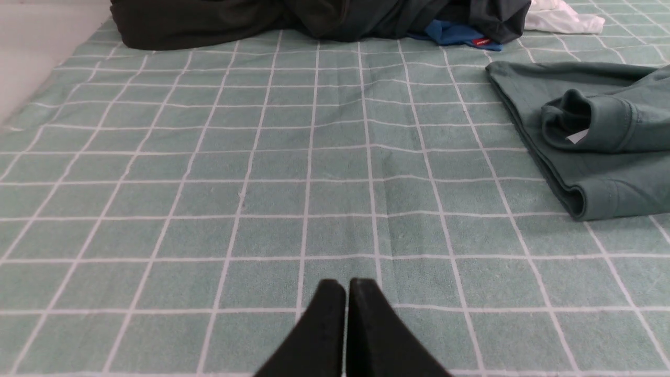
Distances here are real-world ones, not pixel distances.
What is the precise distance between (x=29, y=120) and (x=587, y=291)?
0.47 m

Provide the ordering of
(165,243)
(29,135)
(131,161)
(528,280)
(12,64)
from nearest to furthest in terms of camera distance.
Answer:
(528,280)
(165,243)
(131,161)
(29,135)
(12,64)

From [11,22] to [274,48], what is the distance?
1.377ft

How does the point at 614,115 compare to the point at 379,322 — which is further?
the point at 614,115

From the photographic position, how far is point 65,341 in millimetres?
257

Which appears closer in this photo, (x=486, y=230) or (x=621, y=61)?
(x=486, y=230)

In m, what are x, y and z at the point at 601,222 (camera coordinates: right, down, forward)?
(0.180, 0.019, 0.324)

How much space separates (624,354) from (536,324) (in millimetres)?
44

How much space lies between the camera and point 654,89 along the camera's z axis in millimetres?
407

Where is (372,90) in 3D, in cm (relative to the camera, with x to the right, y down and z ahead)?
(3.6, -10.3, 46.9)

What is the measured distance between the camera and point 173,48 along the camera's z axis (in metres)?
0.56

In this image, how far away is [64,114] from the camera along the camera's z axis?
0.44 m

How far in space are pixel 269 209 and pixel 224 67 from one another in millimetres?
247

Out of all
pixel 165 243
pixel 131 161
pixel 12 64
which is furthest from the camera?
pixel 12 64

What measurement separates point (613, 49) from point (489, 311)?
0.43 metres

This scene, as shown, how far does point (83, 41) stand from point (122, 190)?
1.203ft

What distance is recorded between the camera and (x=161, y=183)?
1.192 ft

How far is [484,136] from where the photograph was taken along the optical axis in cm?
40.8

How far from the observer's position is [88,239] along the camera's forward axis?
0.32 meters

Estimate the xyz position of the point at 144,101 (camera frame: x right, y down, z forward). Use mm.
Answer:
(-187, -90, 459)

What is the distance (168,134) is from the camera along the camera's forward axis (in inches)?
16.43

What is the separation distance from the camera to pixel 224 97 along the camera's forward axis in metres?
0.47
